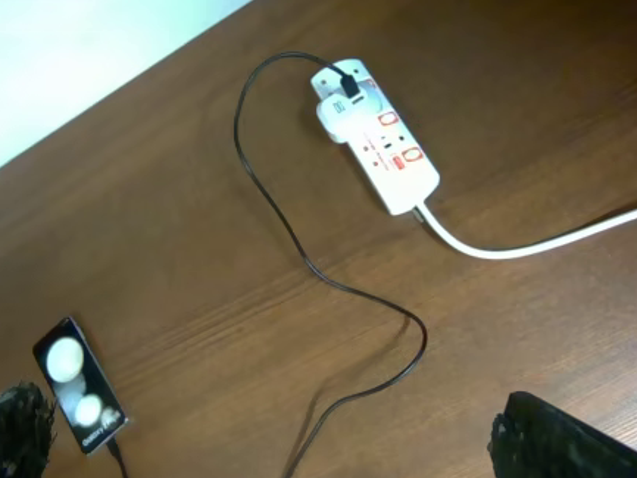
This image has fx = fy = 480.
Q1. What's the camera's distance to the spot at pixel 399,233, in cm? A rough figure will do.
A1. 55 cm.

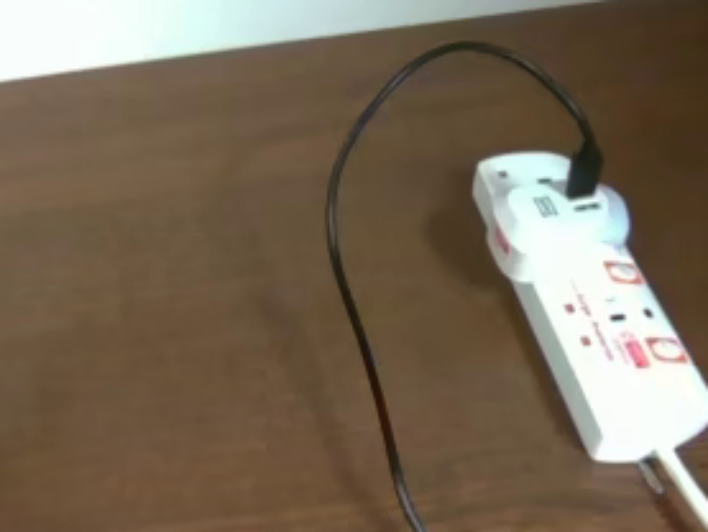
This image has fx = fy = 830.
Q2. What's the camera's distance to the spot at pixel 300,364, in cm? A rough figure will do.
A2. 46 cm.

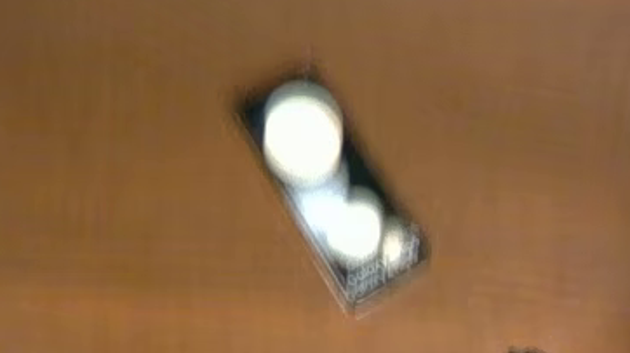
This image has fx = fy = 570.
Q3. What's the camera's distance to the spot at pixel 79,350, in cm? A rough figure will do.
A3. 33 cm.

